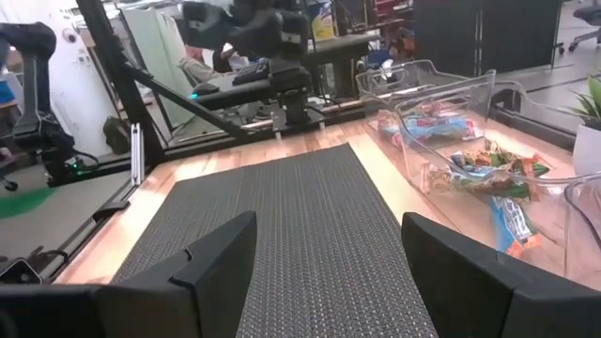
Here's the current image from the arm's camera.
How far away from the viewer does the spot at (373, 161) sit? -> 20.5 in
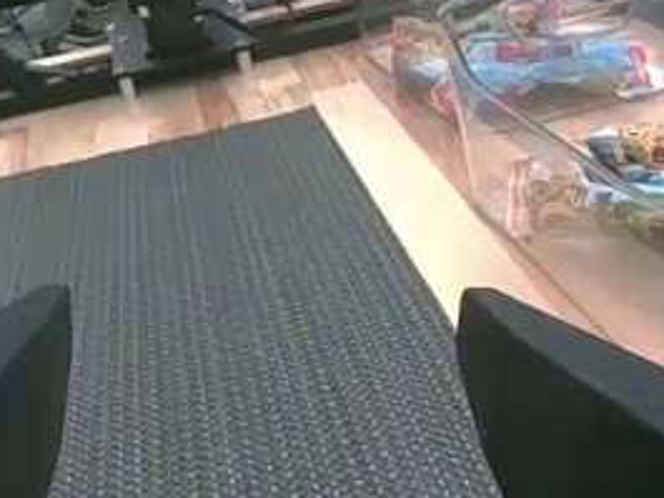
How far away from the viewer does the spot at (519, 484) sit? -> 3.9 in
